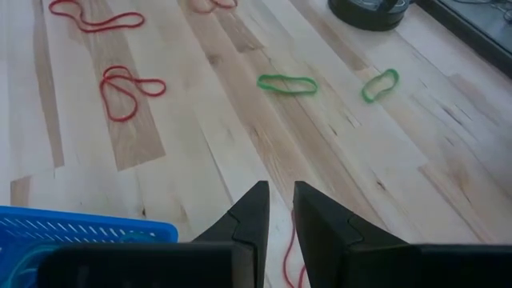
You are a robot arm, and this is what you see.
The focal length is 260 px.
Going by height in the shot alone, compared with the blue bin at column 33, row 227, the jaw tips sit higher.
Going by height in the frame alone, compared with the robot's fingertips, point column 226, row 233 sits lower.
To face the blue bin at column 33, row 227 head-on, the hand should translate 17.1 centimetres left and 6.4 centimetres down.
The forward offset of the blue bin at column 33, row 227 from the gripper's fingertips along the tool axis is 5.6 centimetres.
